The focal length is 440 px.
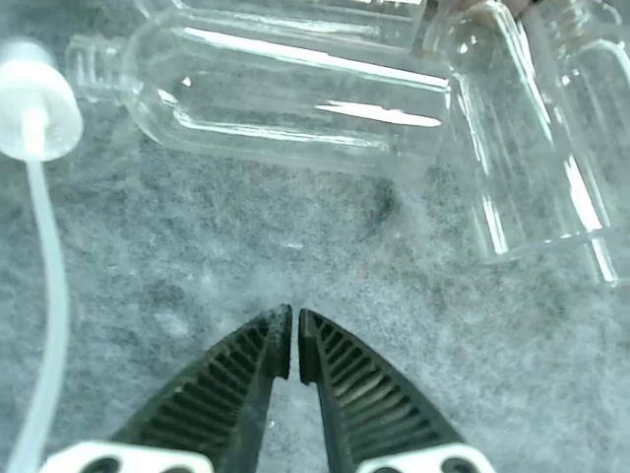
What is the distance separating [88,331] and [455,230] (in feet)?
0.421

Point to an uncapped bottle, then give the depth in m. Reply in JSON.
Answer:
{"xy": [286, 99], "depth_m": 0.164}

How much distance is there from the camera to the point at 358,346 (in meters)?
0.111

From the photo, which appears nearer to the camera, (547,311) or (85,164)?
(85,164)

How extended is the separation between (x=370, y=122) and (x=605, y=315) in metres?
0.118

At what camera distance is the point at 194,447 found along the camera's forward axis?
0.079m

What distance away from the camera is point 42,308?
133mm

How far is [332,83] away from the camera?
6.67 inches

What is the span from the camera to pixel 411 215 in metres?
0.165

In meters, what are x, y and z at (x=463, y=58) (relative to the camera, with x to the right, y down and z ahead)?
(0.057, -0.074, 0.185)

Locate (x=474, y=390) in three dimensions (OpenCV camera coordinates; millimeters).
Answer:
(52, 54, 156)

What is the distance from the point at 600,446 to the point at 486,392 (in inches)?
1.92

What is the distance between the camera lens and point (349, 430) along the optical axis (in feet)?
0.277

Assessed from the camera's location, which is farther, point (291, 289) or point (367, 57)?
point (367, 57)

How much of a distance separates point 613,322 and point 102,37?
216 mm

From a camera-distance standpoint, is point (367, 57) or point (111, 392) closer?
point (111, 392)

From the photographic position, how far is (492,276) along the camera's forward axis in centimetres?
16.6

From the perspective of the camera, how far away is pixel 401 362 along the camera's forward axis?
152 mm
